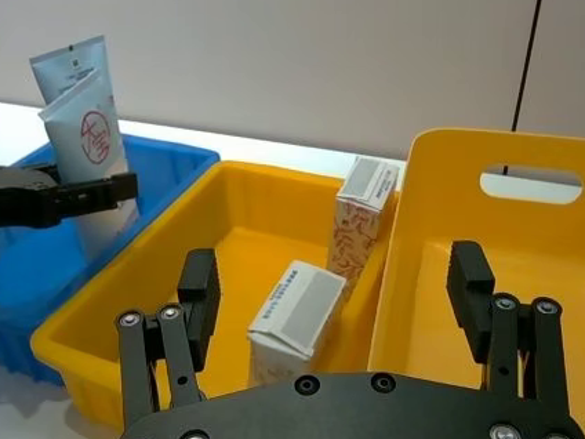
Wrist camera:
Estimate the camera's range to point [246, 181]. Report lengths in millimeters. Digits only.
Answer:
476
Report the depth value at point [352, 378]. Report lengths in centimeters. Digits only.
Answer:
12.3
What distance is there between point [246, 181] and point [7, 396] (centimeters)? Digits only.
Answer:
23.9
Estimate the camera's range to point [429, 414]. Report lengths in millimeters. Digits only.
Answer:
113
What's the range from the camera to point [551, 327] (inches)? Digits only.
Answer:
5.8
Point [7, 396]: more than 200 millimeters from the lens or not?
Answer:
yes
